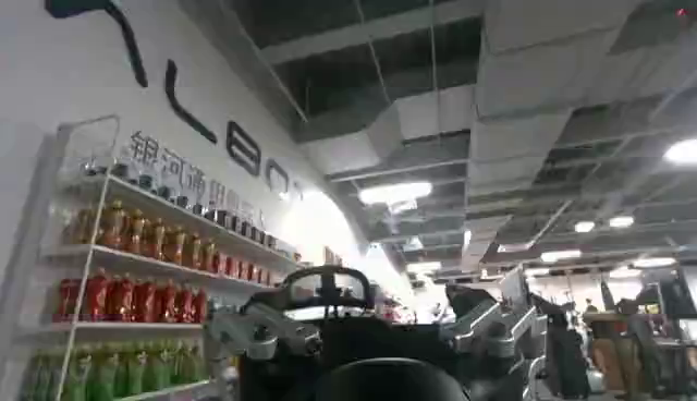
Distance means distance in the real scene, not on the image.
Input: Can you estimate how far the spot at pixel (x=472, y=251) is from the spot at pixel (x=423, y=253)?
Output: ~0.5 metres
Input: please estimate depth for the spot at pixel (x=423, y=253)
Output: ~4.1 metres
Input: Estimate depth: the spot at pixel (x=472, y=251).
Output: ~4.0 metres
